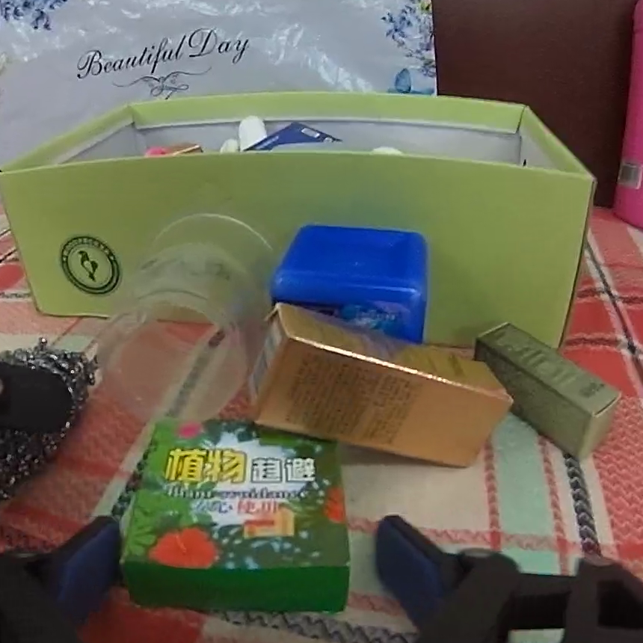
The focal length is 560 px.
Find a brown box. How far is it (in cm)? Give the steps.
Position in the image: (325, 377)
Opposite edges: (364, 446), (395, 339)
Span in pixels = sqrt((395 - 364)^2 + (446 - 339)^2) = 111 px
Actual span: about 3.6 cm
Distance from the camera = focal length * actual span / span in pixels = 560 * 3.6 / 111 = 18.2 cm
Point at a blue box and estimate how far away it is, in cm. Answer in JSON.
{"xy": [366, 276], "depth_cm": 18.4}
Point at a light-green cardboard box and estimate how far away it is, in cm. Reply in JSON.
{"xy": [496, 194], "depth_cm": 19.2}
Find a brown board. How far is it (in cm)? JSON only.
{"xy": [533, 9], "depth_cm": 32.2}
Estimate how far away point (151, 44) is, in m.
0.429
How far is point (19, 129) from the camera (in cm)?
51.0
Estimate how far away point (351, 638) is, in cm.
13.4
